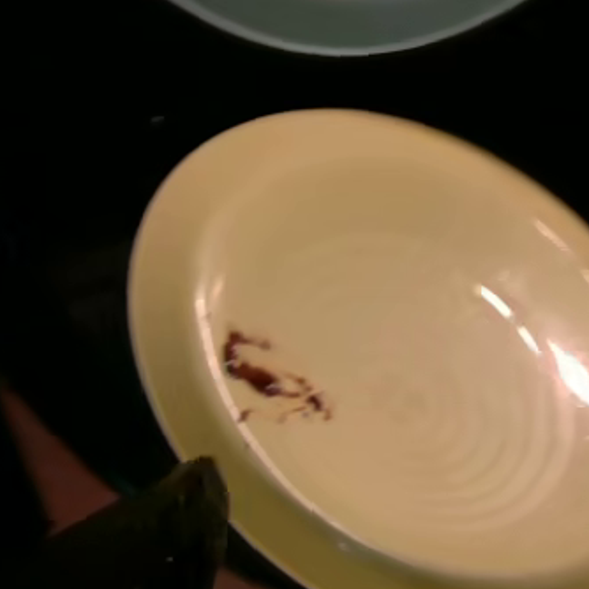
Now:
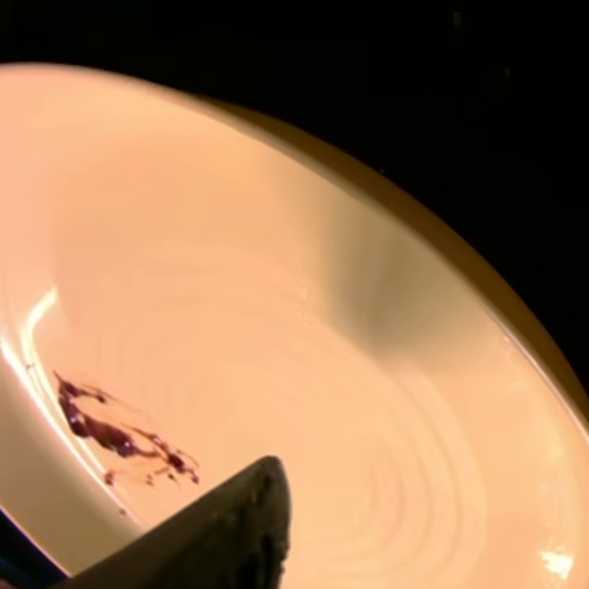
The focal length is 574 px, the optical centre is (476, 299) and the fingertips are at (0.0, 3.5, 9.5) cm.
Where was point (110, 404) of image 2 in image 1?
[272, 351]
